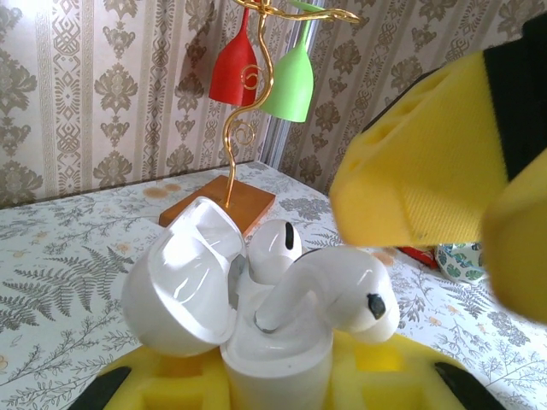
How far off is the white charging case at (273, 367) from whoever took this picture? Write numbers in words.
Two inches.

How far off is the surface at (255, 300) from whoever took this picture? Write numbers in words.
Three inches.

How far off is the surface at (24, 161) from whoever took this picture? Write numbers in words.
Eighteen inches.

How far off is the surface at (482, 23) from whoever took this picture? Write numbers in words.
Twenty-three inches.

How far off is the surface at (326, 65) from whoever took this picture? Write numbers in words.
Thirty inches.

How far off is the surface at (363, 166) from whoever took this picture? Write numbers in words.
Three inches.

